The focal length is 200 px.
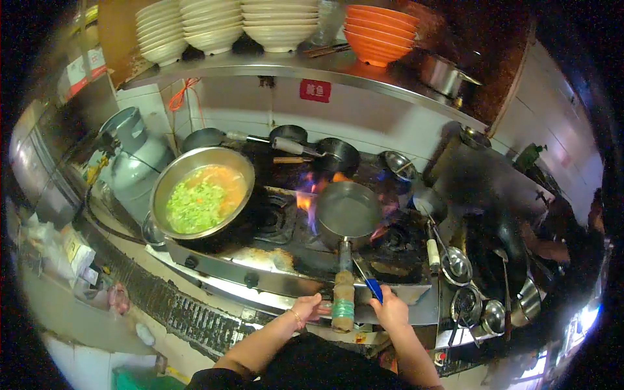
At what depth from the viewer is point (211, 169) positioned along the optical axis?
650mm

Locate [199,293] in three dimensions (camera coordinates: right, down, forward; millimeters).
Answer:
(-827, 714, 1173)

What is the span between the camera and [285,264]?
0.544 metres

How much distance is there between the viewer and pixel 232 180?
2.052 feet

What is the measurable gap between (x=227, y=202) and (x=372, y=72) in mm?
536

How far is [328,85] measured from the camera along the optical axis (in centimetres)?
81.7

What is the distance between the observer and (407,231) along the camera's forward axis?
0.648 meters

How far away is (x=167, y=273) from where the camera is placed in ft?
4.515

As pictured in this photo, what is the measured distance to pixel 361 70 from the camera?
41.7 cm

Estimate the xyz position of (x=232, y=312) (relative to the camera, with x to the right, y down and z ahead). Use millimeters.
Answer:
(-541, 791, 1123)

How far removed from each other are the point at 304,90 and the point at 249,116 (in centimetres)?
32.6

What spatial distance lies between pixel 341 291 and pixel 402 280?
0.261 m

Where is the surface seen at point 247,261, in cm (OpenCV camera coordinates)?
(-18.5, 18.8, 53.2)

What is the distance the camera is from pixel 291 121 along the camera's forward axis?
38.19 inches

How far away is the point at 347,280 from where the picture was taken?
400 mm
